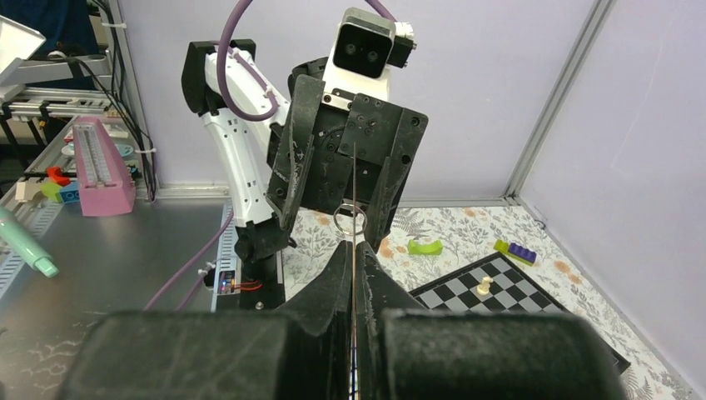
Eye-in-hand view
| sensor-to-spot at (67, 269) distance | 65.5 cm |
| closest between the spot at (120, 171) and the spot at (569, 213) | the spot at (120, 171) |
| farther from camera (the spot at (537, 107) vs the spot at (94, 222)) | the spot at (537, 107) |
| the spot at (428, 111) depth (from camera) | 90.6 cm |
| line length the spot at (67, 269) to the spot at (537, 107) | 113.1 cm |
